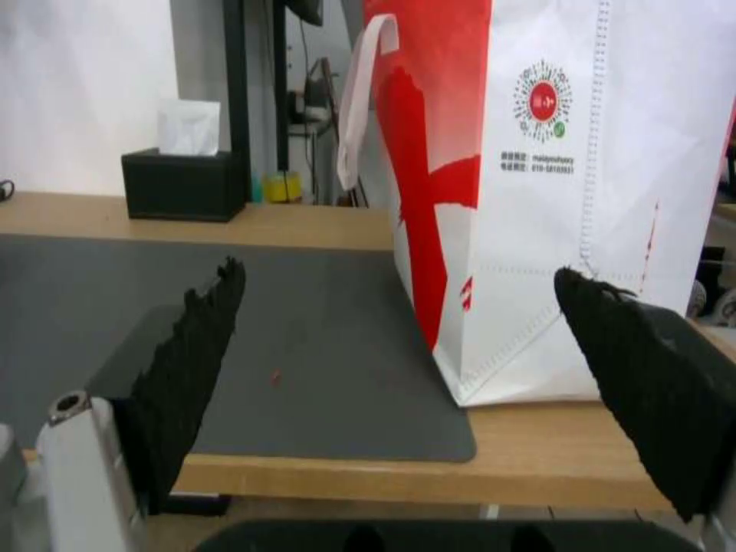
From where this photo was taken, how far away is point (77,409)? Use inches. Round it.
3in

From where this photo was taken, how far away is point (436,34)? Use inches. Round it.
12in

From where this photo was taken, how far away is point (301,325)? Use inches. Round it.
17in

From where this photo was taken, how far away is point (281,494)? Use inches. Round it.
11in

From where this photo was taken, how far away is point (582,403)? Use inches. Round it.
14in

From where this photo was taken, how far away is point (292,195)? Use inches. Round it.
44in

